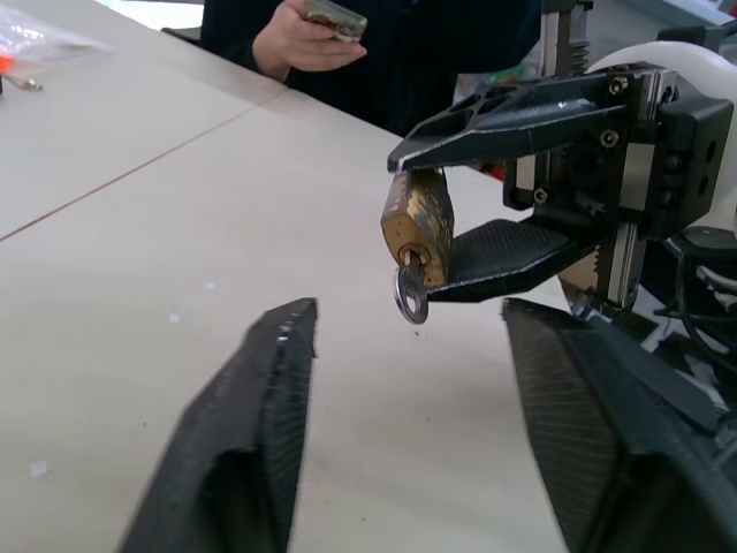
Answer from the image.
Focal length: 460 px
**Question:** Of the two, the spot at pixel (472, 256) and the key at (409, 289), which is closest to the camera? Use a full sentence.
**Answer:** In the depth comparison of the spot at pixel (472, 256) and the key at (409, 289), the closer one is the key at (409, 289).

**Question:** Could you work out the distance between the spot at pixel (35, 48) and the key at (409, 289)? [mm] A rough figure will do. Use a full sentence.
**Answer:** The spot at pixel (35, 48) and the key at (409, 289) are 515 mm apart.

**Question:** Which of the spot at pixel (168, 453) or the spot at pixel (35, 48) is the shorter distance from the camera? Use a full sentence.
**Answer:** Of the spot at pixel (168, 453) and the spot at pixel (35, 48), nearest the camera position is the spot at pixel (168, 453).

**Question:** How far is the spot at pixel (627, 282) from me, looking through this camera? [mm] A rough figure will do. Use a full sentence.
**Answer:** The camera sees the spot at pixel (627, 282) at a depth of 139 mm.

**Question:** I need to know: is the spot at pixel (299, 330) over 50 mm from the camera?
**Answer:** Yes

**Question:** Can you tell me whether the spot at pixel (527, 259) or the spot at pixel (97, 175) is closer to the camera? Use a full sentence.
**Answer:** Of the spot at pixel (97, 175) and the spot at pixel (527, 259), the one nearer the lens is the spot at pixel (527, 259).

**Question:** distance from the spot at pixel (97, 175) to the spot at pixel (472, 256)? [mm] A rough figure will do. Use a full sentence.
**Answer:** The spot at pixel (472, 256) lies at a distance from the spot at pixel (97, 175) of about 287 mm.

